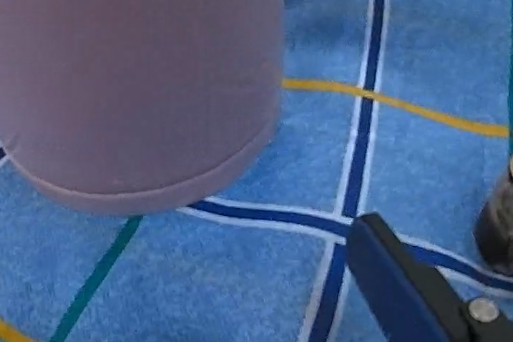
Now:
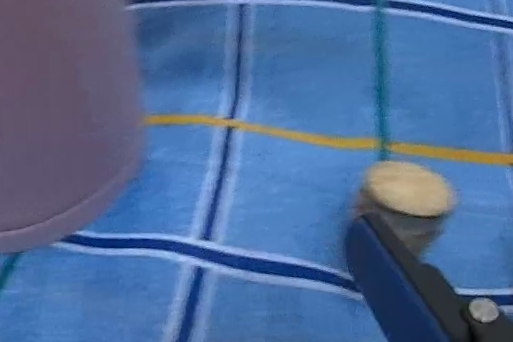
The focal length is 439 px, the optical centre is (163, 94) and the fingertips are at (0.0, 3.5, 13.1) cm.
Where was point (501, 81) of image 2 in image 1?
out of view
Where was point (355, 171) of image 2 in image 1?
[489, 159]
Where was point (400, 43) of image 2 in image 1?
out of view
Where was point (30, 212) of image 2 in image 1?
[155, 174]
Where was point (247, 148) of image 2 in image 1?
[385, 123]
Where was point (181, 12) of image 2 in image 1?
out of view
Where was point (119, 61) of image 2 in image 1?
[269, 16]
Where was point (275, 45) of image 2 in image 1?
[413, 18]
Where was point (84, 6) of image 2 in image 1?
out of view
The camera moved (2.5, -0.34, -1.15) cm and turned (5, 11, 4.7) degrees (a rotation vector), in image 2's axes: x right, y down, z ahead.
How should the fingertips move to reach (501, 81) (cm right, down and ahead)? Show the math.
In image 1: out of view, so can't triangulate
Estimated depth ≈ 18.9 cm
Right of the camera ≈ 18.7 cm
Down from the camera ≈ -0.7 cm
From the fingertips = (right, down, depth) - fingertips = (18.7, -0.7, 18.9) - (0.0, 3.5, 13.1) = (18.7, -4.2, 5.8) cm
Between the fingers? no
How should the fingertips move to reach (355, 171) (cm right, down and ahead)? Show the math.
In image 1: (489, 159)
Lens distortion: too large to triangulate
Estimated depth ≈ 18.4 cm
Right of the camera ≈ 8.7 cm
Down from the camera ≈ 3.5 cm
From the fingertips = (right, down, depth) - fingertips = (8.7, 3.5, 18.4) - (0.0, 3.5, 13.1) = (8.7, 0.0, 5.3) cm
Between the fingers? no
